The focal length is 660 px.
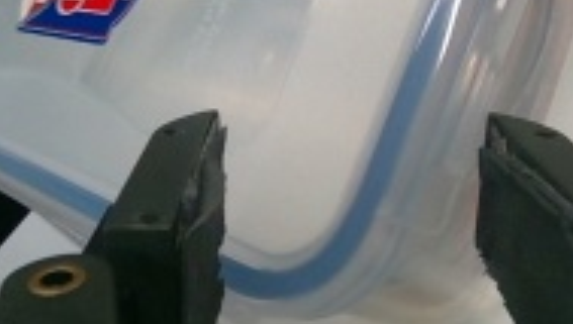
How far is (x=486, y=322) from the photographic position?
0.341 metres

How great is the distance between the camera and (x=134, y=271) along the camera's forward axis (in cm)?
6.9

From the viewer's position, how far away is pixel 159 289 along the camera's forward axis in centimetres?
6.9

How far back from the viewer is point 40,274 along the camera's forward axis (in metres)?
0.065

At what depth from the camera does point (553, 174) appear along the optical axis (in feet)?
0.275
